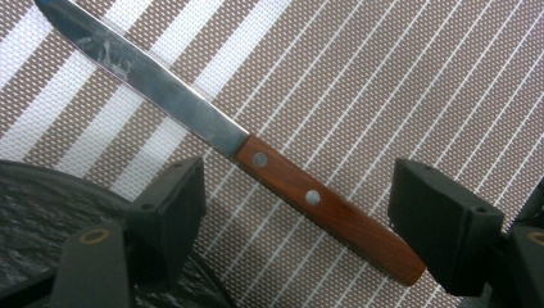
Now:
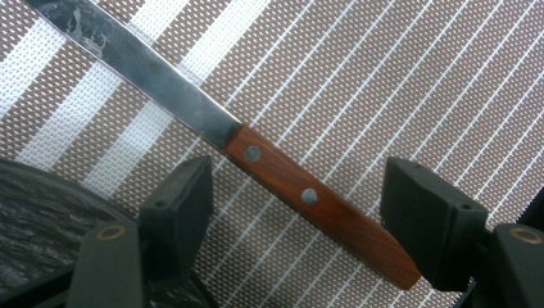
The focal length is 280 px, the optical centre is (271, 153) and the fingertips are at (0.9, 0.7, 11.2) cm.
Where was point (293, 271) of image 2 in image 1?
[301, 271]
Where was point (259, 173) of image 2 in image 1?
[266, 177]
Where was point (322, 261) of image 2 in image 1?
[328, 260]
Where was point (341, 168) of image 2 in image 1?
[342, 172]
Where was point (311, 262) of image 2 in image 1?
[318, 261]
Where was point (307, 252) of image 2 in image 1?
[313, 252]
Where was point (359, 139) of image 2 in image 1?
[357, 144]
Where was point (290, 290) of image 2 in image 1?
[299, 289]
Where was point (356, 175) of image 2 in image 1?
[355, 178]
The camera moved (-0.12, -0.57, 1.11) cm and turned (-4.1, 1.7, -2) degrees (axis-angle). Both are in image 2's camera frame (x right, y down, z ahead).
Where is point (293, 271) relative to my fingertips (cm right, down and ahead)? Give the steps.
Same point in image 1: (301, 271)
Lens distortion: small
With the camera's turn undone = (301, 271) rotated by (4.1, -1.7, 2) degrees = (288, 249)
Disparity in y = 249 - 271 = -22 px
Pixels from centre = 249 - 153 = 96 px
Depth = (focal length * move down - pixels from centre * move ahead) / disparity = (280 * (-0.57) - 96 * 1.11) / (-22) = (-159.6 - 106.56) / (-22) = -266.16 / (-22) = 12.1 cm
Right of the camera = (x - centre x) * depth / focal length = (293 - 271) * 12.1 / 280 = 1.0 cm
Down from the camera = (y - centre y) * depth / focal length = (271 - 153) * 12.1 / 280 = 5.1 cm
Offset = (right, down, depth) - fingertips = (1.0, 5.1, 12.1) - (0.9, 0.7, 11.2) = (0.1, 4.4, 0.9) cm
Between the fingers? no
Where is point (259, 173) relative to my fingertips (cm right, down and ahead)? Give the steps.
Same point in image 1: (266, 177)
Lens distortion: small
With the camera's turn undone = (266, 177) rotated by (4.1, -1.7, 2) degrees = (257, 157)
Disparity in y = 157 - 173 = -16 px
Pixels from centre = 157 - 153 = 4 px
Depth = (focal length * move down - pixels from centre * move ahead) / disparity = (280 * (-0.57) - 4 * 1.11) / (-16) = (-159.6 - 4.44) / (-16) = -164.04 / (-16) = 10.3 cm
Right of the camera = (x - centre x) * depth / focal length = (259 - 271) * 10.3 / 280 = -0.4 cm
Down from the camera = (y - centre y) * depth / focal length = (173 - 153) * 10.3 / 280 = 0.7 cm
Offset = (right, down, depth) - fingertips = (-0.4, 0.7, 10.3) - (0.9, 0.7, 11.2) = (-1.3, 0.0, -0.9) cm
Between the fingers? yes
